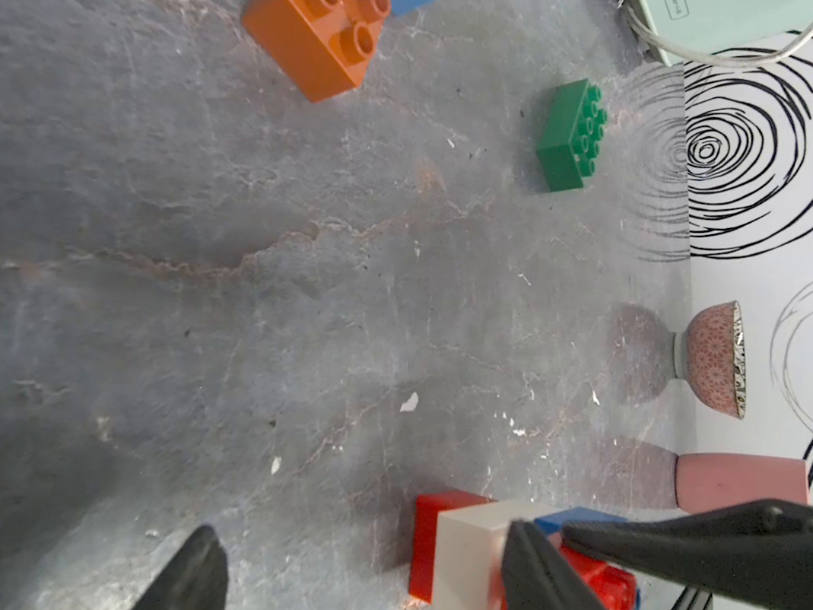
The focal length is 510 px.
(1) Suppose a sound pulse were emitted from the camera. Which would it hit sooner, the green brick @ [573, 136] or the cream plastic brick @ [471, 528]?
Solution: The cream plastic brick.
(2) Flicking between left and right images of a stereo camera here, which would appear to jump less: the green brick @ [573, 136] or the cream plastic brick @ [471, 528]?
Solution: The green brick.
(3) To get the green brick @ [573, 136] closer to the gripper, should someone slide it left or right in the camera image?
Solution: Left.
